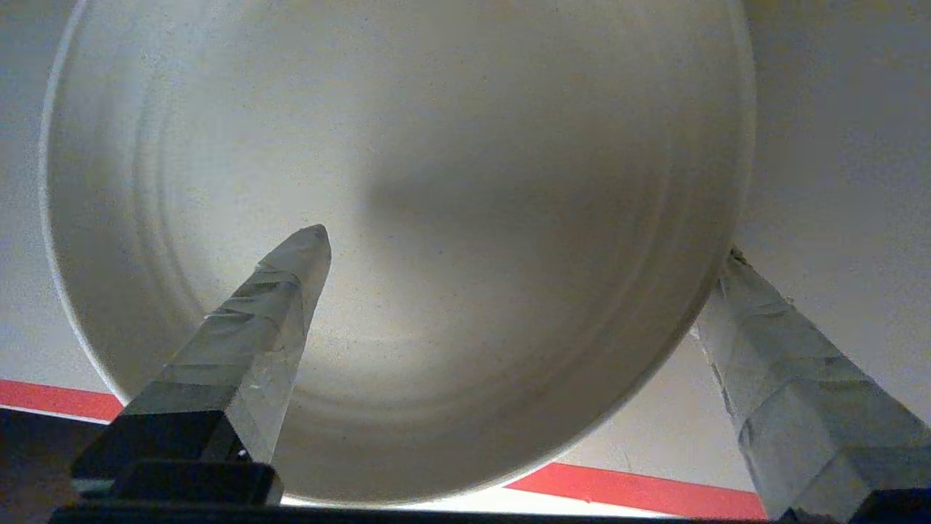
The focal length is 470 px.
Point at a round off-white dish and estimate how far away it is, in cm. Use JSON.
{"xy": [408, 239], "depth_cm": 14.8}
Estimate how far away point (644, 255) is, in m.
0.129
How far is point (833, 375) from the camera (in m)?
0.076
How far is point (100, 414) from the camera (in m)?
0.166
